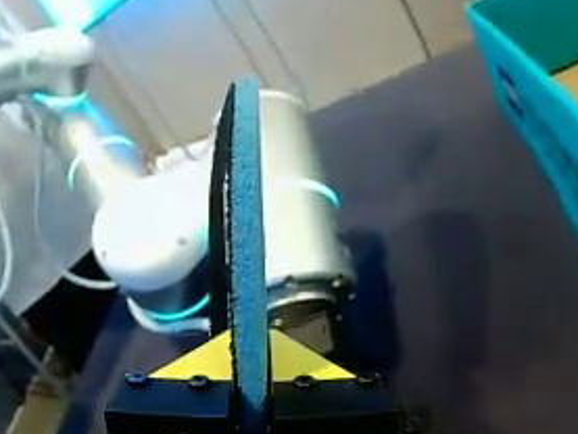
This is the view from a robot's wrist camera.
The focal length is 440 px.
the point at <3, 186> camera distance (cm)	67.2
camera-to-point at <320, 17> distance (cm)	173.5
the point at <3, 186> to the point at <151, 84> dist (cm)	162.1
the point at <151, 84> observed depth (cm)	214.6
the point at <318, 80> camera range (cm)	196.6
lens-to-point at <21, 53> distance (cm)	48.6
